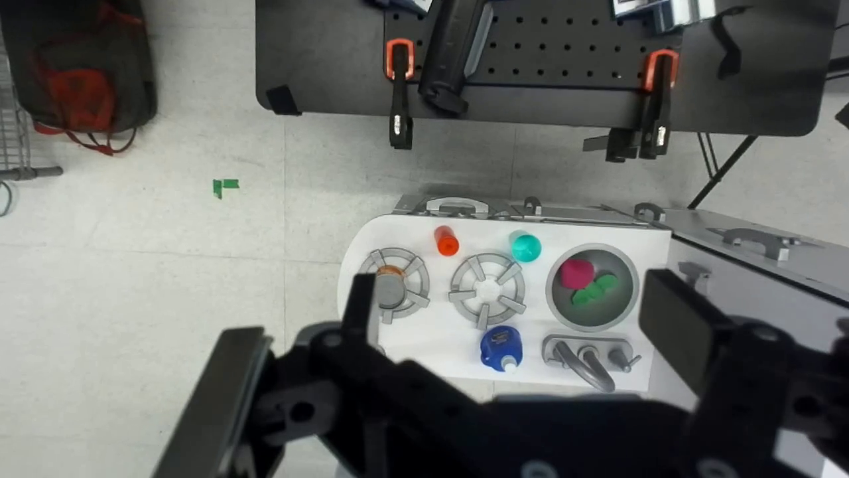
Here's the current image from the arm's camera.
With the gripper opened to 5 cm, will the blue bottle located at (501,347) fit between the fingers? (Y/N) N
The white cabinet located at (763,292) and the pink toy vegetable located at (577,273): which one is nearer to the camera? The white cabinet
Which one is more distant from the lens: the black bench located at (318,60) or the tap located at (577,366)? The tap
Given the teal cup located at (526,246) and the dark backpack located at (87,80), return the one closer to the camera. The teal cup
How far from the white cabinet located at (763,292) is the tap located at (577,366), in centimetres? About 31 cm
